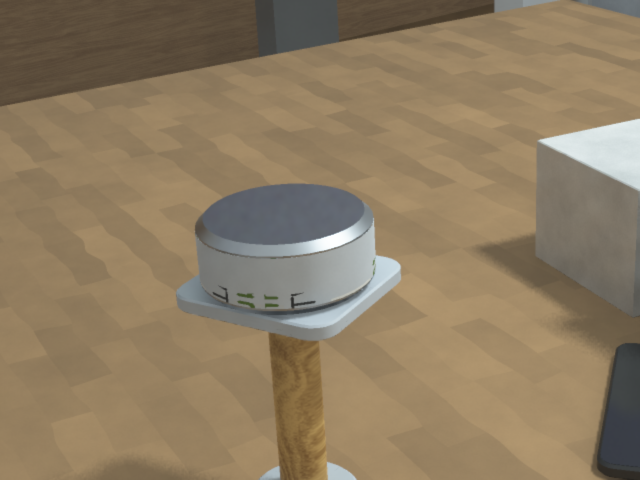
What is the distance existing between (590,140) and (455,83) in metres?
0.485

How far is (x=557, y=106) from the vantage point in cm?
125.9

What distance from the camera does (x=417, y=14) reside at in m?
4.457

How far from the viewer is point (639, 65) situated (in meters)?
1.379

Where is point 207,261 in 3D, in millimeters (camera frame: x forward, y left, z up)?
(575, 52, -10)

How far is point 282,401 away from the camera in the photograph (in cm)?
62.3

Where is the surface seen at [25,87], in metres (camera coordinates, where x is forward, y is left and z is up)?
(3.655, 0.863, 0.447)

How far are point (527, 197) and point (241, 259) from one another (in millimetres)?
523

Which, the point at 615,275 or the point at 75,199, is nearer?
the point at 615,275

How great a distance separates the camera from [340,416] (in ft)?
2.409

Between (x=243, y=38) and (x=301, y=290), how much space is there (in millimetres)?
3564

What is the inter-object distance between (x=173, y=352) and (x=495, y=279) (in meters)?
0.239

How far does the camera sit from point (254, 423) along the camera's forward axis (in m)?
0.733

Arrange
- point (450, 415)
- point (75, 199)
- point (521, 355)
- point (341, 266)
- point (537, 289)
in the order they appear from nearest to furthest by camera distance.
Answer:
1. point (341, 266)
2. point (450, 415)
3. point (521, 355)
4. point (537, 289)
5. point (75, 199)

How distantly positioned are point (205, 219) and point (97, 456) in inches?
7.63

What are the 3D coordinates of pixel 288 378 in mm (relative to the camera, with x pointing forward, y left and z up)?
(615, 16, -68)

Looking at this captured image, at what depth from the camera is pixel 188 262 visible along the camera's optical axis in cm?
95.3

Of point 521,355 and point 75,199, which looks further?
point 75,199

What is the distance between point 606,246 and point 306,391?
0.998ft

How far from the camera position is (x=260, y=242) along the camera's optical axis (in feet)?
1.834

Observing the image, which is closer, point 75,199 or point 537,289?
point 537,289

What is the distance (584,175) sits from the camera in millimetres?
844

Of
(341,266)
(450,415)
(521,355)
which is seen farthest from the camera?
(521,355)
